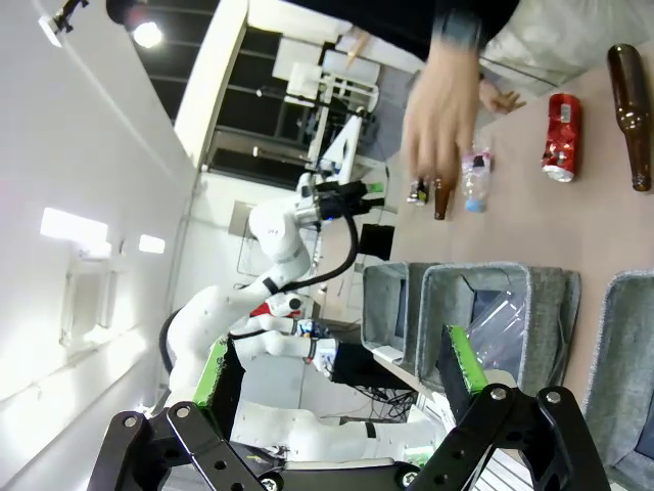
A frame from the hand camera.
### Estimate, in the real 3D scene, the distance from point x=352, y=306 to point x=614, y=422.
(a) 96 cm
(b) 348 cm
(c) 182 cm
c

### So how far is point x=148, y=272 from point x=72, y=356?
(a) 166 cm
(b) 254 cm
a

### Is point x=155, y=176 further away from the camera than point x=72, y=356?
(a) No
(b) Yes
b

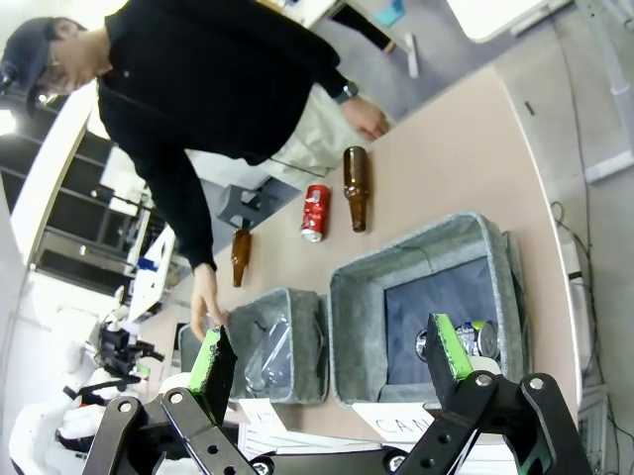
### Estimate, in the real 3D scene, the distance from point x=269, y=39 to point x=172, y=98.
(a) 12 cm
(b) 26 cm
b

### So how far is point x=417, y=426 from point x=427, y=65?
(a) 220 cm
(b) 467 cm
a

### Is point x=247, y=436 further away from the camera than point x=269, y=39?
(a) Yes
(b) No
a

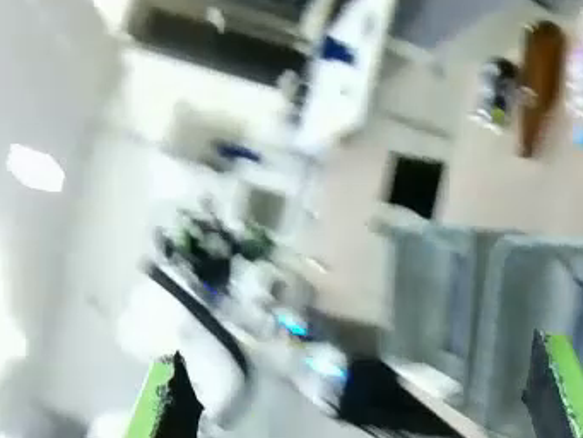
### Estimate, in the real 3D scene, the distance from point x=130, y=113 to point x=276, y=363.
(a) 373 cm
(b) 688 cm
a

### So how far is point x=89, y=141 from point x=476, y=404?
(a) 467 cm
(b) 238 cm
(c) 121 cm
a

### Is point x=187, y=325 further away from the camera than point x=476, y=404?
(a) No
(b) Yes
b

